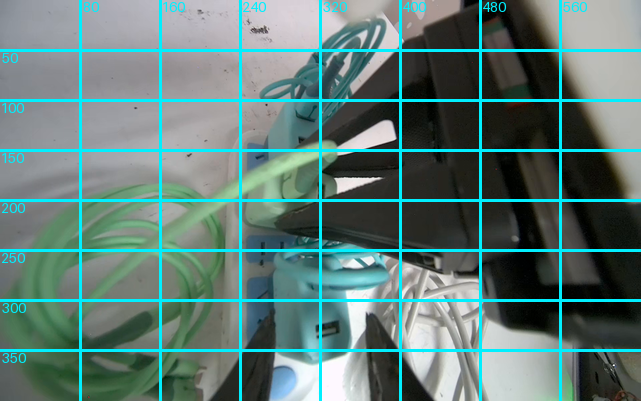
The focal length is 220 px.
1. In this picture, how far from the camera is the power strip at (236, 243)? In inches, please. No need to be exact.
6 inches.
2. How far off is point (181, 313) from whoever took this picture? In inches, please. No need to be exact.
5 inches.
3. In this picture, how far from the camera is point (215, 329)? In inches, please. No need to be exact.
5 inches.
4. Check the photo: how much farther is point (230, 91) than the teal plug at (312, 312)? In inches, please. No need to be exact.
4 inches.
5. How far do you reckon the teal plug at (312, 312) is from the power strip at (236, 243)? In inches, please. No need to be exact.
3 inches.
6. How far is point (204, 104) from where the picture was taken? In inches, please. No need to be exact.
8 inches.
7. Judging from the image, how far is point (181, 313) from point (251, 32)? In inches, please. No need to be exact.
11 inches.
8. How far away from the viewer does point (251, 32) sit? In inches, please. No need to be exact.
10 inches.
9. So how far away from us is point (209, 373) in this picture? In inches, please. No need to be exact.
5 inches.
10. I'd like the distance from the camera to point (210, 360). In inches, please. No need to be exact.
5 inches.
